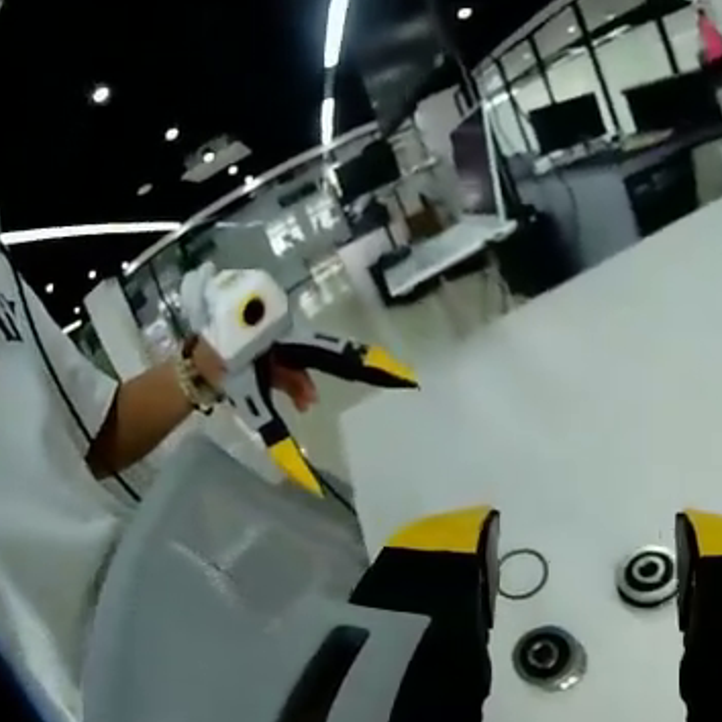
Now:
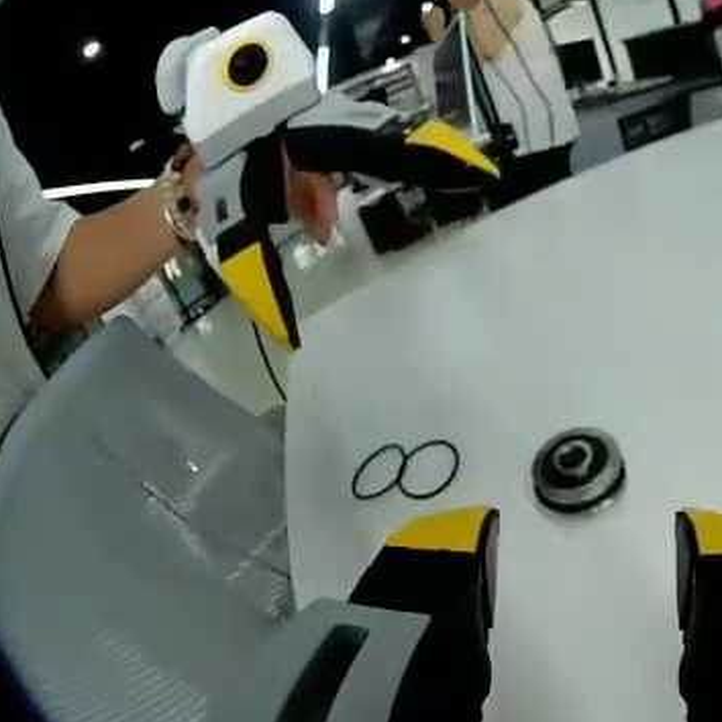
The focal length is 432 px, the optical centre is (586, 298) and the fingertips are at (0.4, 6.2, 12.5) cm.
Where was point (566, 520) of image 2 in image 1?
[643, 612]
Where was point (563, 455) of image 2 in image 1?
[641, 567]
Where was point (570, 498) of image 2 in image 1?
[647, 598]
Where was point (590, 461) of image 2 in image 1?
[662, 572]
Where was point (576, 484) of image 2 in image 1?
[651, 588]
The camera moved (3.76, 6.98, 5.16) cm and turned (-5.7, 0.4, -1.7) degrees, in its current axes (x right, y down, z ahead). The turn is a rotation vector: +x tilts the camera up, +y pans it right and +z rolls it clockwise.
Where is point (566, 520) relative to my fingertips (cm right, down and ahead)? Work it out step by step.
In image 1: (643, 612)
Lens distortion: too large to triangulate
Depth by eye ≈ 18.0 cm
Right of the camera ≈ -0.9 cm
Down from the camera ≈ 10.2 cm
Offset = (right, down, depth) - fingertips = (-0.9, 10.2, 18.0) - (0.4, 6.2, 12.5) = (-1.3, 4.0, 5.5) cm
Between the fingers? no
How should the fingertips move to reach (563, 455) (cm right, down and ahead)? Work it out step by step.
In image 1: (641, 567)
Lens distortion: too large to triangulate
Depth by eye ≈ 18.9 cm
Right of the camera ≈ -1.0 cm
Down from the camera ≈ 7.2 cm
Offset = (right, down, depth) - fingertips = (-1.0, 7.2, 18.9) - (0.4, 6.2, 12.5) = (-1.4, 1.0, 6.4) cm
Between the fingers? no
